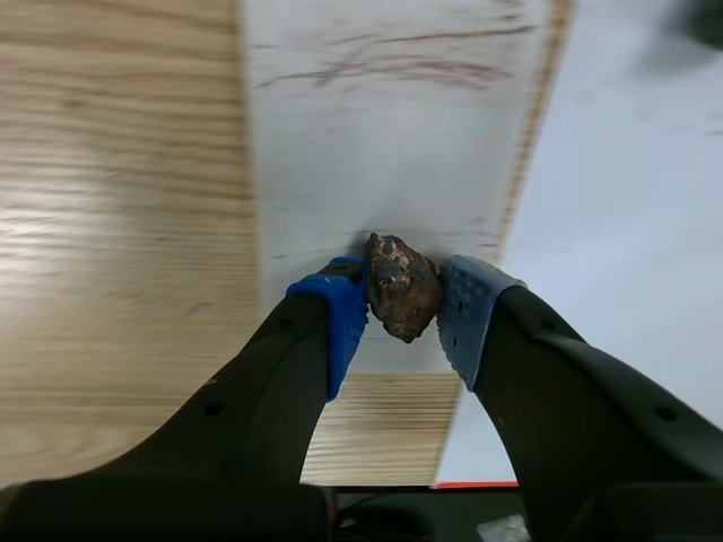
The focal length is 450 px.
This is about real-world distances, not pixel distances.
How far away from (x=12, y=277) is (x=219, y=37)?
3.61 inches

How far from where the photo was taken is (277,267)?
11.3 centimetres

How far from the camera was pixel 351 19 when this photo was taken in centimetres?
8.4

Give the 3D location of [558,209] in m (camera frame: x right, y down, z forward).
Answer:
(0.052, -0.019, 0.120)

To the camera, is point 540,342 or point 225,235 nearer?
point 540,342

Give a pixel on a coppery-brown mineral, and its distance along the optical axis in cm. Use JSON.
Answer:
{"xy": [401, 291], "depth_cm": 12.5}

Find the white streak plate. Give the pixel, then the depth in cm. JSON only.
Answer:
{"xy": [373, 169], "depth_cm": 10.0}

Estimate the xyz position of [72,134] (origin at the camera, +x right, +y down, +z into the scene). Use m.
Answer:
(-0.070, -0.035, 0.106)

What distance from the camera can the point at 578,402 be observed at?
3.22 inches

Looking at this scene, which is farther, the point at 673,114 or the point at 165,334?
the point at 165,334

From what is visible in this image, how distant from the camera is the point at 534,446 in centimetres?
9.7

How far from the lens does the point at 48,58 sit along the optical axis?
9.7cm

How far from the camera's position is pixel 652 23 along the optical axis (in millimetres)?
97

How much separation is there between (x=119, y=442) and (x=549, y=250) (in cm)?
16.6

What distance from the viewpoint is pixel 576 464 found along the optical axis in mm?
83

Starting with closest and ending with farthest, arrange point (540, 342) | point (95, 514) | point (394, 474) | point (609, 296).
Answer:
point (95, 514) < point (540, 342) < point (609, 296) < point (394, 474)

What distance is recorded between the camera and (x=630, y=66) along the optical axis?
10.2cm

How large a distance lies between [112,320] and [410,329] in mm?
91

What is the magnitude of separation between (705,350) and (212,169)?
16.8 cm
